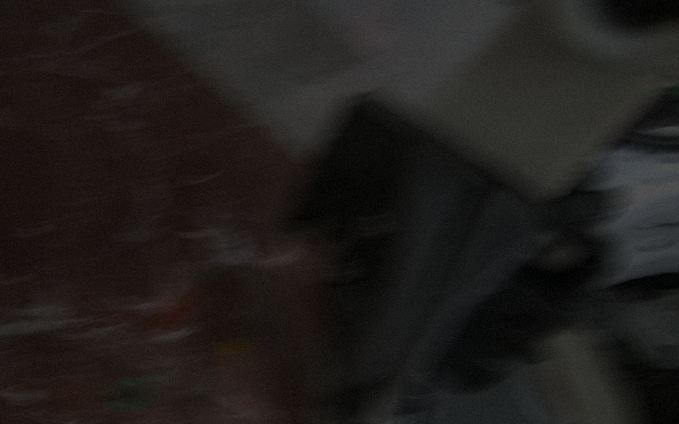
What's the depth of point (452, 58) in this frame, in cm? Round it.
approximately 66 centimeters
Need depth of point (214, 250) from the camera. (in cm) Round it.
approximately 45 centimeters
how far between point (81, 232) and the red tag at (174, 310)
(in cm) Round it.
approximately 12 centimeters
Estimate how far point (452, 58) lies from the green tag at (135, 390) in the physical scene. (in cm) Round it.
approximately 59 centimeters
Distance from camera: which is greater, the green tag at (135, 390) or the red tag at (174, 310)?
the red tag
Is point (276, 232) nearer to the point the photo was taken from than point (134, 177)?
no
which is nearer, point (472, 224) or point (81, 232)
point (472, 224)
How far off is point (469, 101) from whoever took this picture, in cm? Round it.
approximately 15 centimeters
